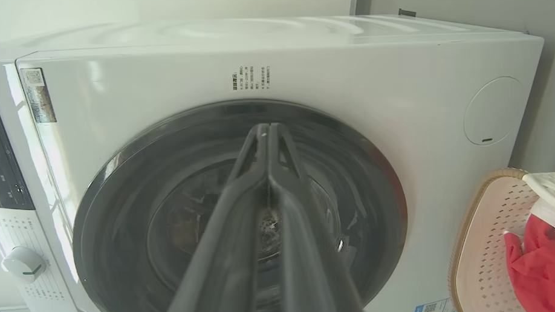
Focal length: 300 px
A gripper closing on the white control knob near (22,263) needs an opening of about 5.4 cm.
